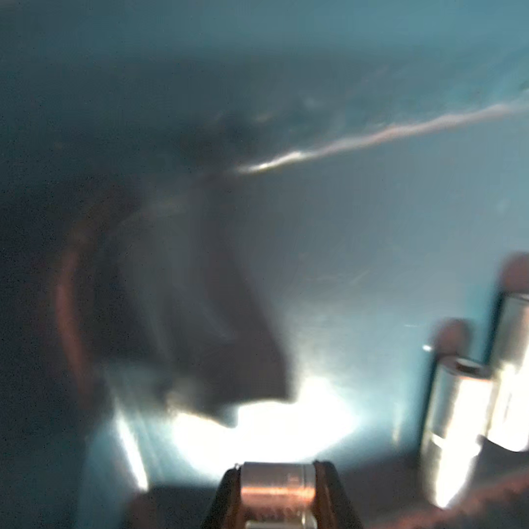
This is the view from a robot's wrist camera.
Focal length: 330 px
Dragging the long chrome socket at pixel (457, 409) to the left in the image: away from the centre or toward the centre? Answer in JSON.
Answer:
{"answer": "toward the centre"}
To centre the long chrome socket, which direction would be productive to pan, left or right? Answer in JSON.
Answer:
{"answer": "right"}
